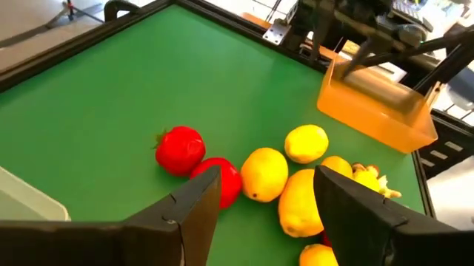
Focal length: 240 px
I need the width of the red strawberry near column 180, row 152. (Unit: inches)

Around 2.5 in.

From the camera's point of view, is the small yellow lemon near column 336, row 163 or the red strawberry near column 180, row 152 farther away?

The small yellow lemon.

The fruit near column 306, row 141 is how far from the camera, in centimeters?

Around 39.1 cm.

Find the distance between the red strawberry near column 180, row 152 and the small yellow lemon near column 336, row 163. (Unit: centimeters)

Around 24.5 cm.

